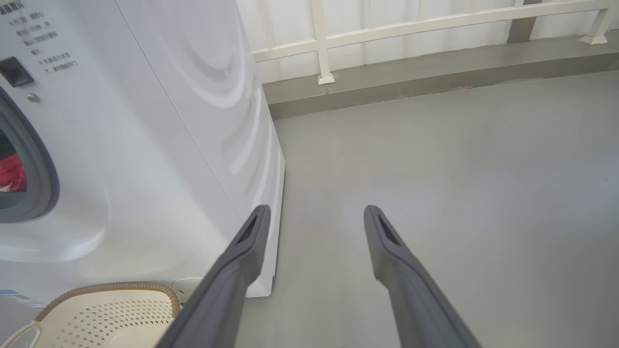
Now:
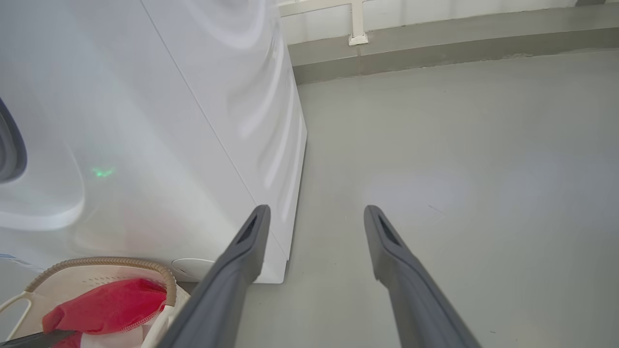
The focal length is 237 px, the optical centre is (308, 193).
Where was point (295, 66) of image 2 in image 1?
[271, 105]
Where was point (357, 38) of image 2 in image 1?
[325, 78]
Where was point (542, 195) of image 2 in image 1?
[482, 203]
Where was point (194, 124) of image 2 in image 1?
[198, 169]
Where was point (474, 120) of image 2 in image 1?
[426, 144]
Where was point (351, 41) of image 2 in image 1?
[319, 81]
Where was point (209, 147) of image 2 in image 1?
[209, 184]
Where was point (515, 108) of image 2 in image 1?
[459, 132]
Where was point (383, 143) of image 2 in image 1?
[352, 168]
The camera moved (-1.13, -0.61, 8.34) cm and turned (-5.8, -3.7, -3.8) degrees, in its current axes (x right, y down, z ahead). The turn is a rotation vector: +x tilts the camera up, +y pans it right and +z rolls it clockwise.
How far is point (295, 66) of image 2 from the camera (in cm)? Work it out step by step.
Match in image 1: (271, 105)
Lens distortion: small
Without the rotation = (271, 105) rotated by (5.8, 3.7, 3.8) degrees = (292, 75)
Parallax in y = 75 − 66 = 9 px, too small to triangulate
Depth ≈ 94.2 cm
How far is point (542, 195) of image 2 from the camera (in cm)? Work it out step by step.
Match in image 1: (482, 203)
Lens distortion: too large to triangulate
Depth ≈ 46.8 cm
